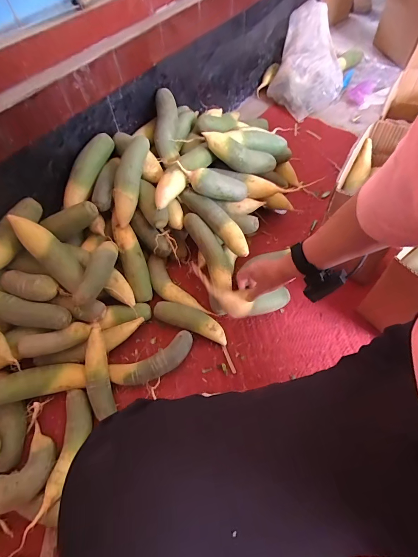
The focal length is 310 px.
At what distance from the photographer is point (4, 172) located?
646 mm

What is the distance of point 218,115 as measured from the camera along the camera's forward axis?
0.916 metres

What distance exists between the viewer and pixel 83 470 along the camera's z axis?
21.1cm

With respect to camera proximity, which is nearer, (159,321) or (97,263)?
(97,263)

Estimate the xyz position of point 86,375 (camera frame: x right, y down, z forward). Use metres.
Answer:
(-0.245, 0.194, 0.617)

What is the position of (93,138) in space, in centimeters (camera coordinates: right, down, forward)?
(-28.3, -34.3, 75.1)

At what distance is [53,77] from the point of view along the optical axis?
0.633m

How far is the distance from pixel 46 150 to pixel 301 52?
106.8cm

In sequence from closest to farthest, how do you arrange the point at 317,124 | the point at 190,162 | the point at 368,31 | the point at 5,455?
the point at 5,455 → the point at 190,162 → the point at 317,124 → the point at 368,31

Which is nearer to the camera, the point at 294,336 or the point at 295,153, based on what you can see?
the point at 294,336

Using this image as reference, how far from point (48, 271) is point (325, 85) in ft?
3.900

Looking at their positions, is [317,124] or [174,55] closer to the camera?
[174,55]

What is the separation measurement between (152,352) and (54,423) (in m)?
0.239

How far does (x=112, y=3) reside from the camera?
2.245ft

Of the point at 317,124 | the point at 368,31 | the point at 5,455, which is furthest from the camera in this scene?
the point at 368,31

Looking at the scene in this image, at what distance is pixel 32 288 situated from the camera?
0.630 m

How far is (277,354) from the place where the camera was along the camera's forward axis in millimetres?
689

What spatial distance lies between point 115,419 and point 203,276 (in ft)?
1.220

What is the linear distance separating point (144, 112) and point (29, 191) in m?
0.401

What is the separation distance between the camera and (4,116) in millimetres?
578

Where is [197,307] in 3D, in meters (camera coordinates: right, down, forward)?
(-0.028, 0.070, 0.739)

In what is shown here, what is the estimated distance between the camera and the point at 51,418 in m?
0.635

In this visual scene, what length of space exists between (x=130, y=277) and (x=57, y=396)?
30.0cm
